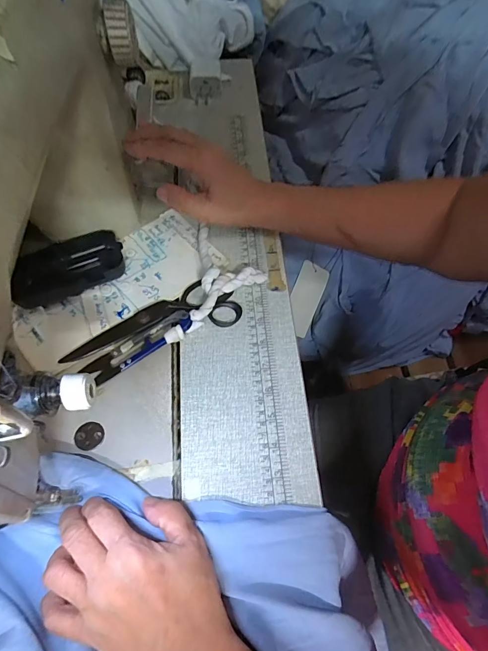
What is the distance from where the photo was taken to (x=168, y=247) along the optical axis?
0.413 meters

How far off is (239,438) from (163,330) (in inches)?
5.04

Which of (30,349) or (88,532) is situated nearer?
(88,532)

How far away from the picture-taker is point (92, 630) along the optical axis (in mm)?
192

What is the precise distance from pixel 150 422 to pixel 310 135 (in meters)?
0.465

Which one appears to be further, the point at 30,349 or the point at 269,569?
the point at 30,349

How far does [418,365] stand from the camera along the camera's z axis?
649 mm

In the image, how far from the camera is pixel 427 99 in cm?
46.3

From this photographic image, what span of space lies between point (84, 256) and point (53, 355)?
0.366ft

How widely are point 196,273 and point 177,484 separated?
0.703 feet

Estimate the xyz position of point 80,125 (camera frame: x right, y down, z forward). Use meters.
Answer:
(-0.129, -0.150, 0.328)

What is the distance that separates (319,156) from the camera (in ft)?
1.815

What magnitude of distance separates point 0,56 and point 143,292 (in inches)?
7.80

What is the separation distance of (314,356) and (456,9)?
0.457m

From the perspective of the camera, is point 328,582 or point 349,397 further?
point 349,397

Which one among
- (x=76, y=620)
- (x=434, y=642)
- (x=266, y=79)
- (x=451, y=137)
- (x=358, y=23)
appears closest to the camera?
(x=76, y=620)

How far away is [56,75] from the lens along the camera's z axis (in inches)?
10.67

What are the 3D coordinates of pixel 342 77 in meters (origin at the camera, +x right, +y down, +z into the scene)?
(0.130, -0.305, 0.528)

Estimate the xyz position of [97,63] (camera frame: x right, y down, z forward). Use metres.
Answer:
(-0.122, -0.211, 0.359)

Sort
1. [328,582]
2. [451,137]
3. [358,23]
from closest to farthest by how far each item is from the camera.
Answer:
1. [328,582]
2. [451,137]
3. [358,23]

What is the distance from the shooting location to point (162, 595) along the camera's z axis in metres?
0.196

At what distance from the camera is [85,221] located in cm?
38.2

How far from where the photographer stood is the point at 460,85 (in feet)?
1.488
